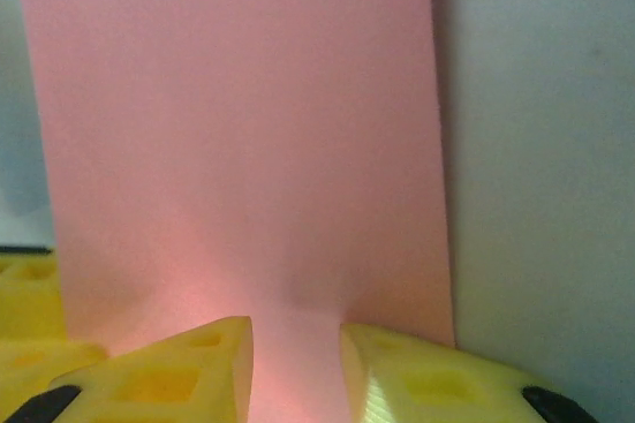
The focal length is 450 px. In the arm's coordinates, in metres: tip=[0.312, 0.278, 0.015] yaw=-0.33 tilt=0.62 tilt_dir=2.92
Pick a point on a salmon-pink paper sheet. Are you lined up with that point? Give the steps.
Salmon-pink paper sheet: pixel (233, 52)
Spot straight below the gripper: (309, 333)
Gap right in the image ≈ -0.017 m
Gap up in the image ≈ 0.056 m
Image right, in the arm's axes = (cos(yaw), sin(yaw)) = (cos(-0.33), sin(-0.33)) = (0.946, -0.324)
Image up, in the arm's axes = (-sin(yaw), cos(yaw)) = (0.324, 0.946)
Move = gap right × image right + gap up × image up = -0.017 × (0.946, -0.324) + 0.056 × (0.324, 0.946) = (0.002, 0.058) m
Goal = tip + move = (0.312, 0.278) + (0.002, 0.058) = (0.314, 0.336) m
Length of the move = √(0.002² + 0.058²) = 0.058 m
Lined up (within 0.02 m)? 0.058 ≥ 0.02, so no
